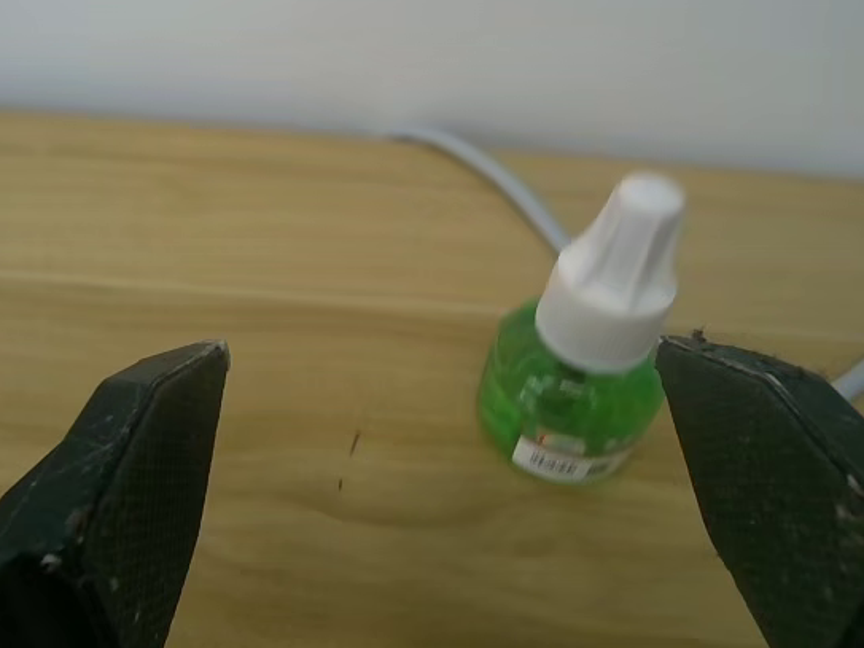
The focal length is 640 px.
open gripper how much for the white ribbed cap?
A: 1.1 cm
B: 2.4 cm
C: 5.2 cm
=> B
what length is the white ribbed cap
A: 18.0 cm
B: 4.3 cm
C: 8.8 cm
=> B
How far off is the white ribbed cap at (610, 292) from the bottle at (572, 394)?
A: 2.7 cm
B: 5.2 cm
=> A
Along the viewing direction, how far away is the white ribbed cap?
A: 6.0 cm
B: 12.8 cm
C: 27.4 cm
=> B
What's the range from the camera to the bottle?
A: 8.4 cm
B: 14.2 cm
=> B
